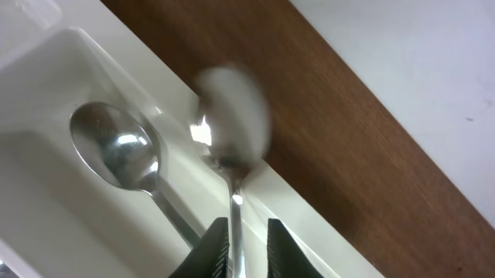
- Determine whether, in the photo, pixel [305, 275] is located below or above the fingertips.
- Pixel [305, 275] appears below the fingertips in the photo.
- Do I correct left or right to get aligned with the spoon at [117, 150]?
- The answer is left.
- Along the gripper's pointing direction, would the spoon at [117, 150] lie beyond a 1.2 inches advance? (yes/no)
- Yes
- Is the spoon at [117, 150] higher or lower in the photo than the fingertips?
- The spoon at [117, 150] is higher in the photo.
